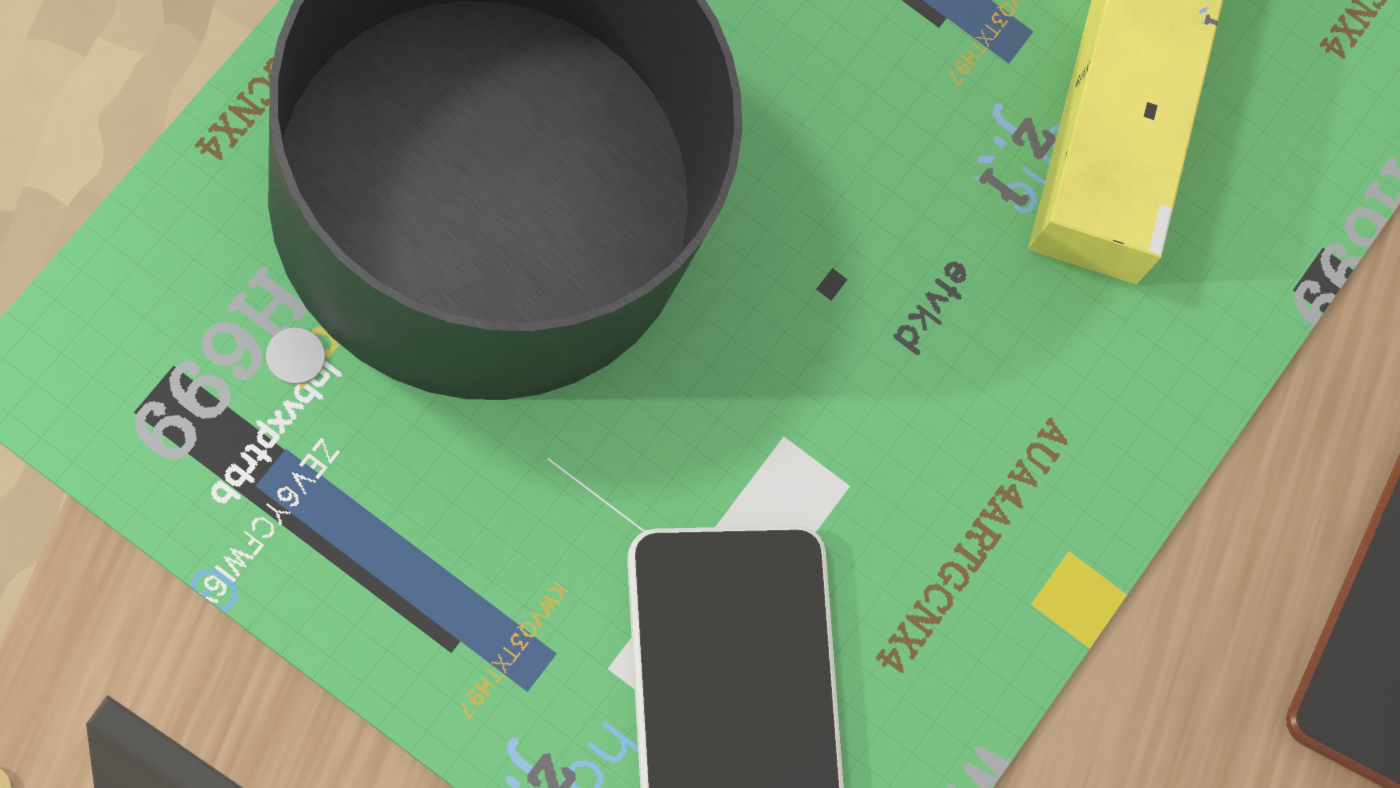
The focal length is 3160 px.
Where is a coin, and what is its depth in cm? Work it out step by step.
Location: (295, 355)
Edge pixels: (266, 355), (324, 355)
Apparent size = 324 - 266 = 58 px
Physical size ≈ 2.2 cm
Distance from the camera = focal length · physical size / apparent size = 3160 · 2.2 / 58 = 119.9 cm
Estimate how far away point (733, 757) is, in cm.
116.2
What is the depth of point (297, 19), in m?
1.13
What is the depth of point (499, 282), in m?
1.20
